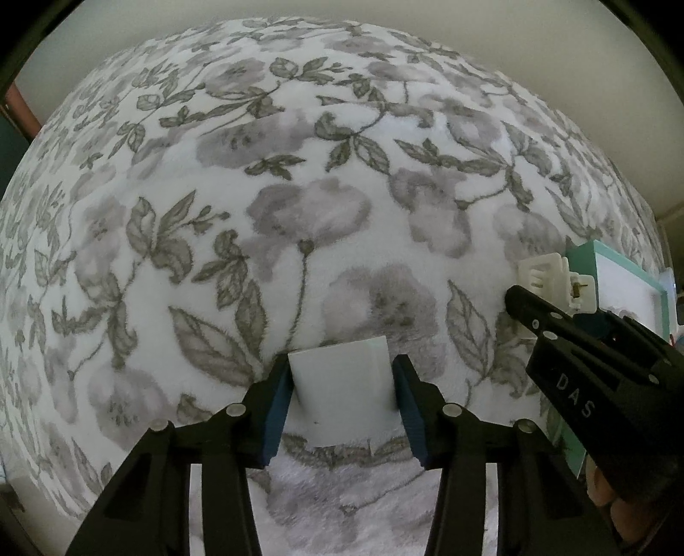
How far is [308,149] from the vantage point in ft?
0.498

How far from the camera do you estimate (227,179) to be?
14.3 centimetres

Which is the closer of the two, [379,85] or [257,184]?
[257,184]

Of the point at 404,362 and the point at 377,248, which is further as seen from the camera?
the point at 377,248

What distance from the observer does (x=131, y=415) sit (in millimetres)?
109

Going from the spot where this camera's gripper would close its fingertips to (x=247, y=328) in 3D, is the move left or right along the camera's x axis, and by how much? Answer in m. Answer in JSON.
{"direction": "left", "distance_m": 0.047}

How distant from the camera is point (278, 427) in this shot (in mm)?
85

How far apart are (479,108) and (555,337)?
0.744 feet

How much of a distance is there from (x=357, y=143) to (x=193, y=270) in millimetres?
130

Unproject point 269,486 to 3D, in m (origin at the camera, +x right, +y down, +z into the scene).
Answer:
(-0.038, 0.103, 0.110)

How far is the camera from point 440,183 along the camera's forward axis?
0.155 metres

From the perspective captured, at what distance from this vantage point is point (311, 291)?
0.134m

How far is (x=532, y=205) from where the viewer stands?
16.1cm

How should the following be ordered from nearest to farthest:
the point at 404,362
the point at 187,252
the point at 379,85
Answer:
1. the point at 404,362
2. the point at 187,252
3. the point at 379,85

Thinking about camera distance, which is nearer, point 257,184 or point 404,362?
point 404,362

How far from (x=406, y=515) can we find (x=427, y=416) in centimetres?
9.9

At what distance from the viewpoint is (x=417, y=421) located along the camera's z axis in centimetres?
7.9

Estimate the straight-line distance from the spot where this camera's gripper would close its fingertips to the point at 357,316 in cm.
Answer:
2.5

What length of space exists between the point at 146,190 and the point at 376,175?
159 mm

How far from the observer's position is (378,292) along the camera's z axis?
13.7cm

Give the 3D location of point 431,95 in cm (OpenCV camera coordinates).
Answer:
(8.1, -17.8, 17.5)

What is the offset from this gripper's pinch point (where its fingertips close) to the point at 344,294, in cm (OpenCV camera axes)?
(0.2, -3.4, 0.4)

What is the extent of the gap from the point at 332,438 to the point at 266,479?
1.89 inches

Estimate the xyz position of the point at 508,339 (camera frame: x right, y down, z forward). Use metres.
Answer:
(0.104, 0.028, 0.139)

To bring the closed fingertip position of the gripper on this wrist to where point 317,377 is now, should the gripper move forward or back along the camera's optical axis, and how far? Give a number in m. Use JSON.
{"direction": "back", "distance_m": 0.024}

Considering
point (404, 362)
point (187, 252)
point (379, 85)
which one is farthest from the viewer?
point (379, 85)

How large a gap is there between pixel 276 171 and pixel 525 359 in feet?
0.653
